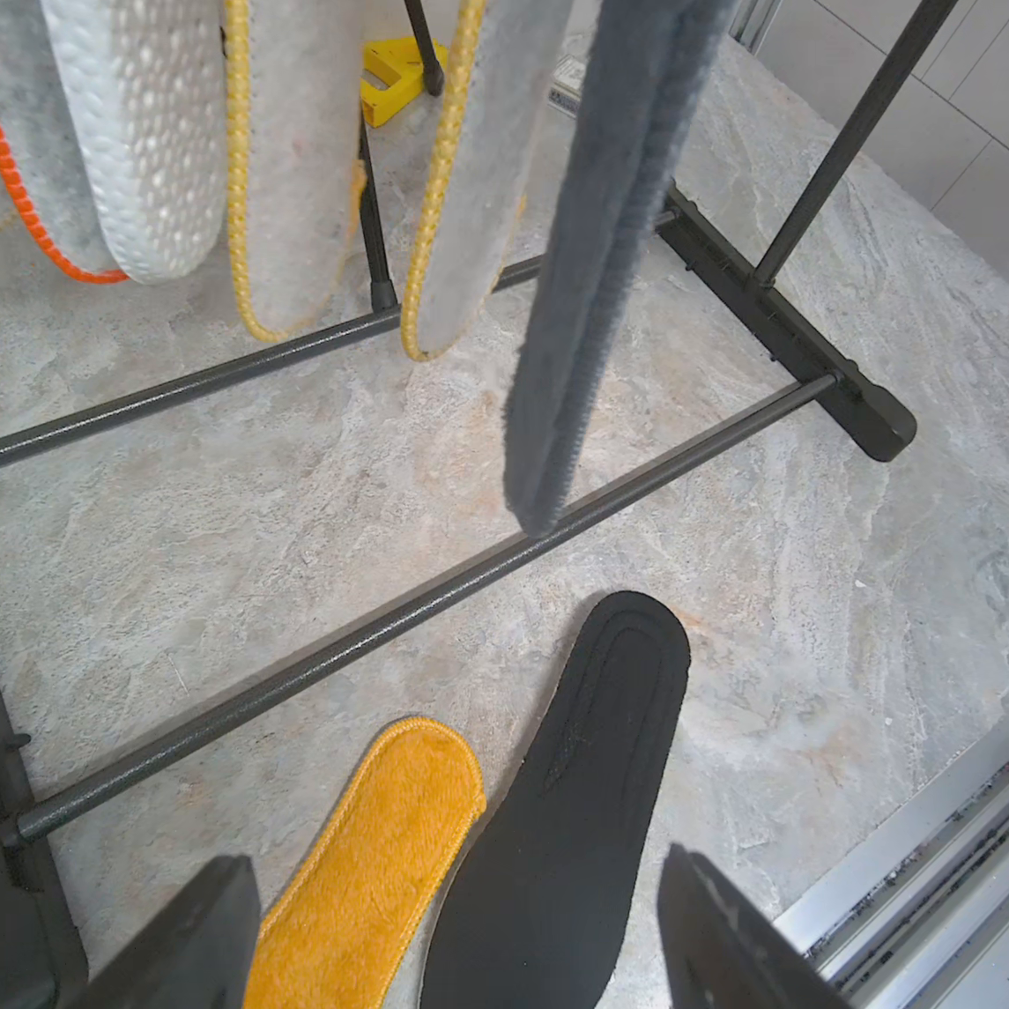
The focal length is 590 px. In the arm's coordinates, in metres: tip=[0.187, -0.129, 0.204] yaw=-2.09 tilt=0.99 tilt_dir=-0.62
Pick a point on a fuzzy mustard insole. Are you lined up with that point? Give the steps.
Fuzzy mustard insole: pixel (347, 914)
Spot straight below the gripper: (395, 885)
Error right in the image: about -0.021 m
Error up in the image: about -0.010 m
Image right, in the arm's axes = (cos(yaw), sin(yaw)) = (cos(-2.09), sin(-2.09)) = (-0.496, -0.868)
Image up, in the arm's axes = (-sin(yaw), cos(yaw)) = (0.868, -0.496)
Move = error right * image right + error up * image up = -0.021 * (-0.496, -0.868) + (-0.010) * (0.868, -0.496) = (0.002, 0.023) m
Target = tip + move = (0.187, -0.129) + (0.002, 0.023) = (0.189, -0.106) m
Length of the move = sqrt(0.002^2 + 0.023^2) = 0.023 m
Lined up (within 0.02 m)? 0.023 >= 0.02, so no
